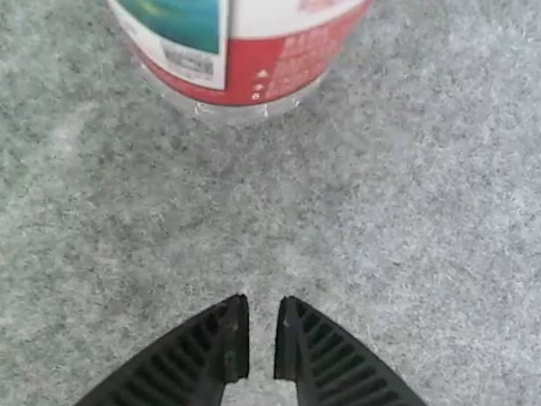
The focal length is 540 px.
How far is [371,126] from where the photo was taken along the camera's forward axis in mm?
185

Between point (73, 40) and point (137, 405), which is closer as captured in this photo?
point (137, 405)

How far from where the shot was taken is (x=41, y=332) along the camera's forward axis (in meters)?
0.175

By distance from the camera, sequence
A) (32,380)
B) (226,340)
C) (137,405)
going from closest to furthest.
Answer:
(137,405) → (226,340) → (32,380)

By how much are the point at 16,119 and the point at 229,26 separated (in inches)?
4.55

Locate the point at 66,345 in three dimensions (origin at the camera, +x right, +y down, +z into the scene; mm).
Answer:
(-66, 46, 176)

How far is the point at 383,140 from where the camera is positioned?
7.27 inches

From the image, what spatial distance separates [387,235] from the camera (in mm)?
184

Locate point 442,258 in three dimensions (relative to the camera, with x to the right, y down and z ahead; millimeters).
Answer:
(60, 19, 185)

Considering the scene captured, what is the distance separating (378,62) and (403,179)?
4.0 centimetres

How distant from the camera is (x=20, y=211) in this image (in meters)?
0.175

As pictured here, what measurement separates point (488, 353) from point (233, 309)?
4.29 inches

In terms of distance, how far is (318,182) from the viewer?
0.183 meters

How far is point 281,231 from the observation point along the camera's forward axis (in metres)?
0.182

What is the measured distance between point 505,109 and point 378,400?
0.132m

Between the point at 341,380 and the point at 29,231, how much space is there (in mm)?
120

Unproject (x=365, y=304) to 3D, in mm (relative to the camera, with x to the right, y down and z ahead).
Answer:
(33, 35, 183)

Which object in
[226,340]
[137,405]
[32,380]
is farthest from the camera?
[32,380]

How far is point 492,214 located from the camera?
18.7cm

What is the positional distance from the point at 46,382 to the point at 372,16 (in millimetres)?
162

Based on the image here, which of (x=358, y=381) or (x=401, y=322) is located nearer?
(x=358, y=381)

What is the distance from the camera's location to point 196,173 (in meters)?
0.180
